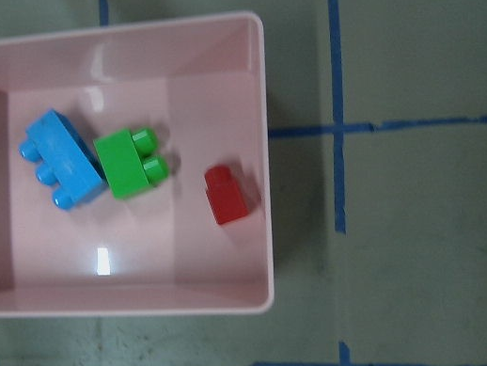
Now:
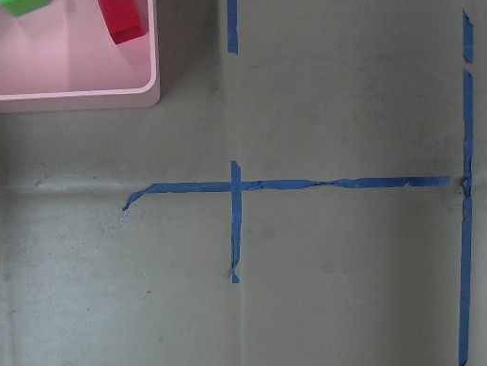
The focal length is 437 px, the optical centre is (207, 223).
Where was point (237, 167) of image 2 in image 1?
[346, 349]
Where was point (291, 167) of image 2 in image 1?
[406, 351]
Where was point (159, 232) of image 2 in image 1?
out of view
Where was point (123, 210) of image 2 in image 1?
out of view
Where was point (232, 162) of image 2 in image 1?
[341, 343]
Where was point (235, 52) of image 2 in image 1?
[343, 231]
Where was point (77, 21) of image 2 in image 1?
[182, 200]
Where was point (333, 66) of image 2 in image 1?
[450, 246]
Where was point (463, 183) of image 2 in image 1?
out of view
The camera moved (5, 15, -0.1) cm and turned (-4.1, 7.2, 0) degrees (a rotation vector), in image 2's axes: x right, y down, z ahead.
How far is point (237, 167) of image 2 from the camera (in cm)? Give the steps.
Same point in image 1: (346, 349)
Lens distortion: small
Without the rotation = (346, 349) rotated by (4.1, -7.2, 0) degrees = (286, 312)
Shift in y = 312 − 167 = 145 px
Pixels from centre = 312 − 223 = 89 px
Depth = (focal length × move down − pixels from centre × move ahead) / shift = (437 × 15 − 89 × (-0.1)) / 145 = (6555 − (-8.9)) / 145 = 6563.9 / 145 = 45.3 cm
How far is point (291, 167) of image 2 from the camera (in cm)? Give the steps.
Same point in image 1: (406, 351)
Lens distortion: small
Without the rotation = (406, 351) rotated by (4.1, -7.2, 0) degrees = (340, 313)
Shift in y = 313 − 167 = 146 px
Pixels from centre = 313 − 223 = 90 px
Depth = (focal length × move down − pixels from centre × move ahead) / shift = (437 × 15 − 90 × (-0.1)) / 146 = (6555 − (-9)) / 146 = 6564 / 146 = 45.0 cm
